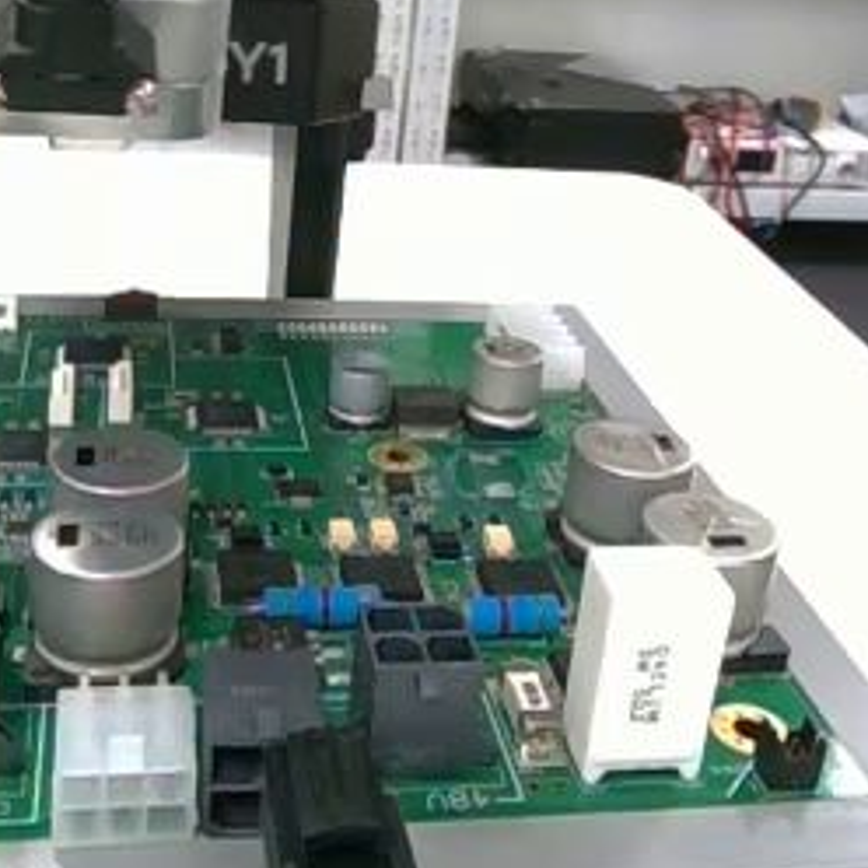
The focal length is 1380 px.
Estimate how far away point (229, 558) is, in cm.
18.6
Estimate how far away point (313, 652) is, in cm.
15.8
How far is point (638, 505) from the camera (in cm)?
19.0
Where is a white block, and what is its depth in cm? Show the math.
Location: (652, 642)
Endpoints: (631, 767), (665, 549)
Size in pixels = √((665 − 631)² + (767 − 549)²) = 221 px
Physical size ≈ 2.5 cm
Depth = focal length × physical size ÷ size in pixels = 1380 × 2.5 ÷ 221 = 15.6 cm
